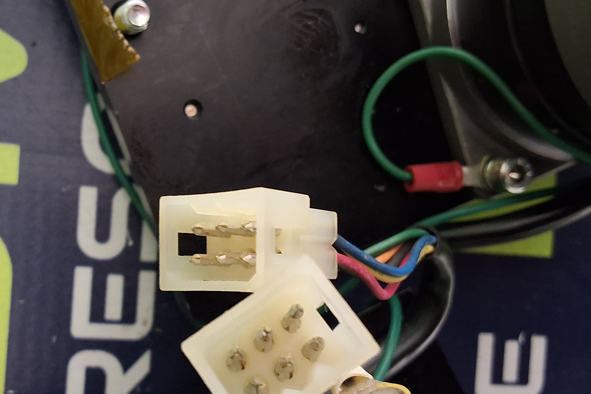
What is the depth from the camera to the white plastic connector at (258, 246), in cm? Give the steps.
Edge pixels: (159, 239), (336, 239)
Actual span parallel to the image plane ≈ 2.9 cm
Span in the image = 336 - 159 = 177 px
Focal length ≈ 660 px
Distance = focal length × actual span / span in the image = 660 × 2.9 / 177 = 10.8 cm
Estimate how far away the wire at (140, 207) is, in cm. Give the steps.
Edge pixels: (82, 67), (194, 326)
Actual span parallel to the image plane ≈ 5.9 cm
Span in the image = √((194 - 82)² + (326 - 67)²) = 282 px
Distance = focal length × actual span / span in the image = 660 × 5.9 / 282 = 13.8 cm
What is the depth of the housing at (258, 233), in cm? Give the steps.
Edge pixels: (159, 238), (336, 238)
Actual span parallel to the image plane ≈ 2.9 cm
Span in the image = 336 - 159 = 177 px
Distance = focal length × actual span / span in the image = 660 × 2.9 / 177 = 10.8 cm
